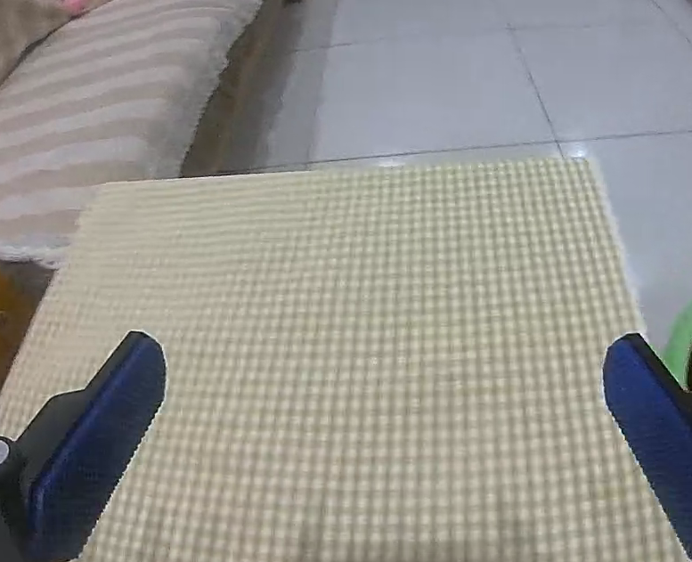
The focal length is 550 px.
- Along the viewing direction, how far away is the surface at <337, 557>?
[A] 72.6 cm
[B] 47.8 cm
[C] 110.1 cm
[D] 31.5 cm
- D
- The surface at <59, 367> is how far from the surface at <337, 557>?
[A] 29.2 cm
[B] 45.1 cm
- A
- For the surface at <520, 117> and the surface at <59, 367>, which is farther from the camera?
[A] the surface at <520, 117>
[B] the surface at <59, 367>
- A
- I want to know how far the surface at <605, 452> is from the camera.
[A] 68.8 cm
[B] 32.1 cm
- B
